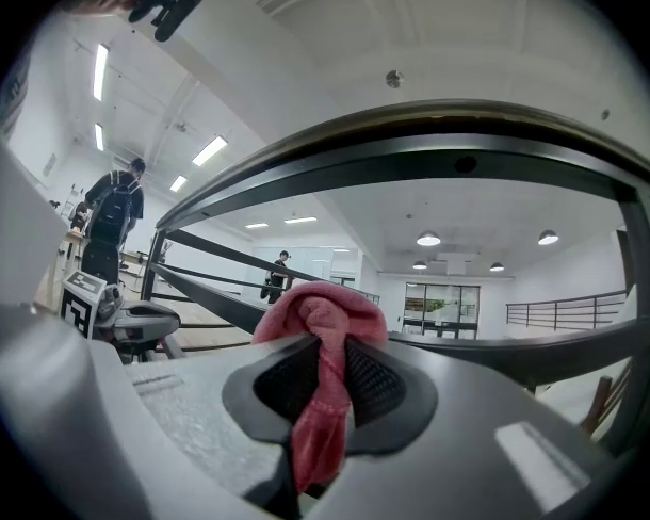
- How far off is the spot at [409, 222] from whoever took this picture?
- The depth is 139.6 in.
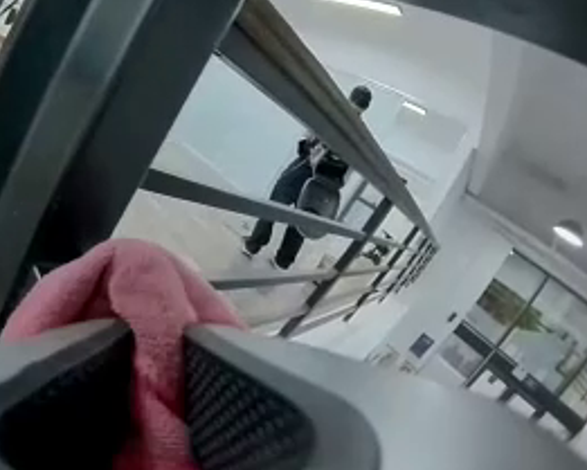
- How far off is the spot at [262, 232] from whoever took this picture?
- The depth is 115.1 in.
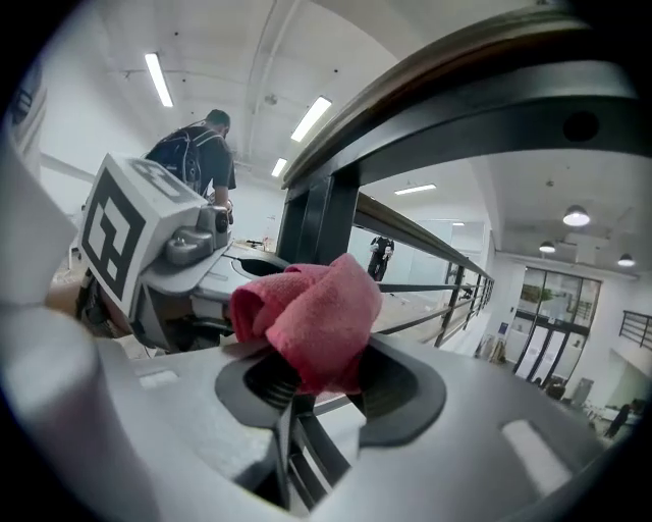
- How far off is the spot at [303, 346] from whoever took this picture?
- The depth is 2.9 in.
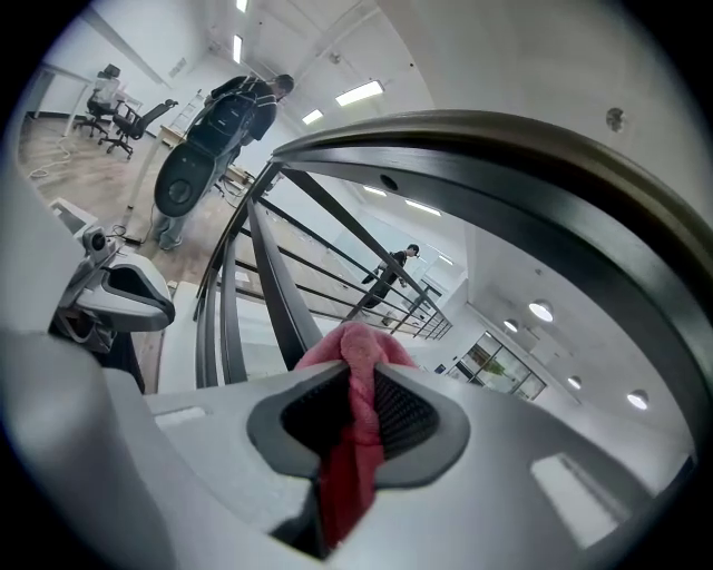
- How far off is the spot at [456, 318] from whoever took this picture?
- The depth is 234.6 in.
